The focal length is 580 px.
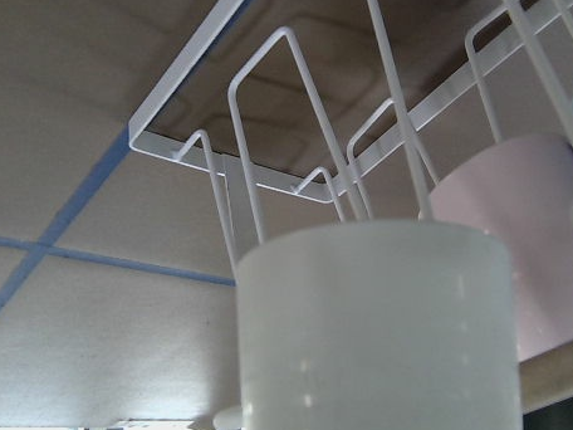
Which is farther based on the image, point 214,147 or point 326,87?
point 214,147

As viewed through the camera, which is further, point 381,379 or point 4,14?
point 4,14

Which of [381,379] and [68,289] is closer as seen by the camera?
[381,379]

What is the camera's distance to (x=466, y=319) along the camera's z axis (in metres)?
0.11

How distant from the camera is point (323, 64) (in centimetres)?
27.7

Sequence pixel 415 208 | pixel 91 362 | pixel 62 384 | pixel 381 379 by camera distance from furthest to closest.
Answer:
pixel 62 384, pixel 91 362, pixel 415 208, pixel 381 379

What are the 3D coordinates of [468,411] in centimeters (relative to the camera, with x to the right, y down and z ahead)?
(3.3, 3.6, 10.6)

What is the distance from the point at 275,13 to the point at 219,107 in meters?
0.06

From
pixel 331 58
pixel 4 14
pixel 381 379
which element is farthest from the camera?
pixel 331 58

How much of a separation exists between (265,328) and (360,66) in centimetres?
19.4

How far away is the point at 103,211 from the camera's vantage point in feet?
1.17

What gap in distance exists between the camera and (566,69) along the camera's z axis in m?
0.30

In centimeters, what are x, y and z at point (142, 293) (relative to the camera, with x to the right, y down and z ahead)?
(-10.9, 6.0, 45.6)

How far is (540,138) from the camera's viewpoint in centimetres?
21.7

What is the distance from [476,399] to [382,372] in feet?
0.06

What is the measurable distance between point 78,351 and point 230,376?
0.630 feet

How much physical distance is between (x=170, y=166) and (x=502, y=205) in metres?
0.19

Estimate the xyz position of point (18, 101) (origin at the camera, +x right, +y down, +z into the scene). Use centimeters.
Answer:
(-12.2, -5.2, 27.3)

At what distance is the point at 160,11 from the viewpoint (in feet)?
0.79

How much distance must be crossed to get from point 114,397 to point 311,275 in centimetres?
61.6

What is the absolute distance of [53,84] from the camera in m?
0.27

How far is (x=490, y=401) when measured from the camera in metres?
0.11

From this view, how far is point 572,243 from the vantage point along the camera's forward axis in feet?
0.65
